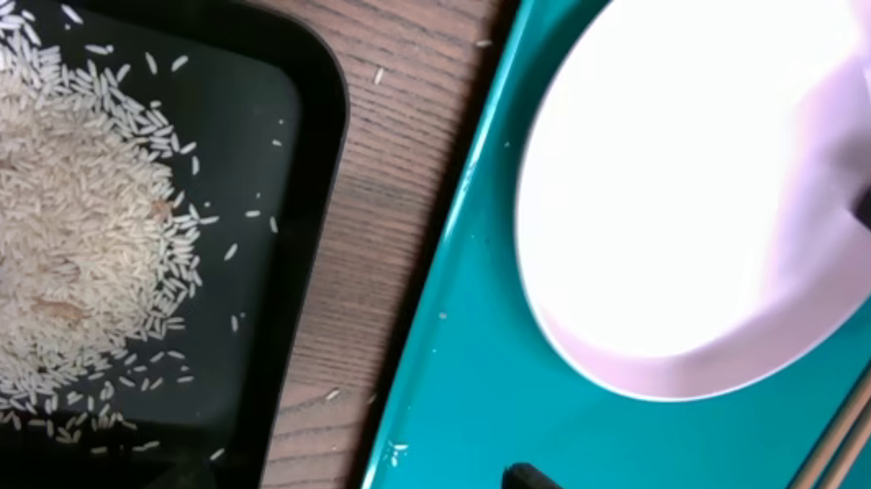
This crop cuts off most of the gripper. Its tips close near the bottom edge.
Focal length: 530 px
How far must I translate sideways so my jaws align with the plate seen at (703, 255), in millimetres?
right 155 mm

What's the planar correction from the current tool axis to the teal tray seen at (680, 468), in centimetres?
right 17.4 cm, down 13.7 cm

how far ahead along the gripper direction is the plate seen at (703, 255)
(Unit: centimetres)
~15.2 cm

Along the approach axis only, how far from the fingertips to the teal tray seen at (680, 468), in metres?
~0.145 m

